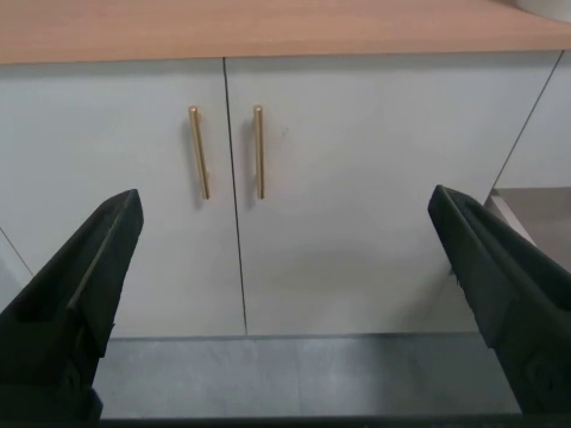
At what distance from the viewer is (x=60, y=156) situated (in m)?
0.519

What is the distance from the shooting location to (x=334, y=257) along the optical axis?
2.376ft

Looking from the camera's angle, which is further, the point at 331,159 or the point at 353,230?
the point at 353,230

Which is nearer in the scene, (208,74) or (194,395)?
(208,74)

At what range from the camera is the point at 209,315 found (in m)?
0.826

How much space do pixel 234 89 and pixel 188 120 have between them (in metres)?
0.075

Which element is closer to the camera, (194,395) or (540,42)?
(540,42)

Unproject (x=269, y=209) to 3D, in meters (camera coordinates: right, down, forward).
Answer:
(-0.027, -0.007, 0.625)

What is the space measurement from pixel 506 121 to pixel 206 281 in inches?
21.75

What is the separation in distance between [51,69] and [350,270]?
0.577 meters

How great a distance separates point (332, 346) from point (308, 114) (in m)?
0.676

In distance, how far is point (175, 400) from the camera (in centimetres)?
87.3

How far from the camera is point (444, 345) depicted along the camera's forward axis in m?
1.020

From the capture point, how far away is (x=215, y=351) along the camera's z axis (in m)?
0.962

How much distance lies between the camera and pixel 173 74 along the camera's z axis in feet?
1.493

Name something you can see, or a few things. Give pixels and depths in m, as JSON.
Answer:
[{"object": "cabinet doors", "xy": [237, 202], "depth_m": 0.608}]

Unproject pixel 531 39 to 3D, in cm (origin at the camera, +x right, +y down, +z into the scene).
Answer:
(27.4, -19.5, 45.5)

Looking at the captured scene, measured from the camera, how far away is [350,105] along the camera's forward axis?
0.507 metres
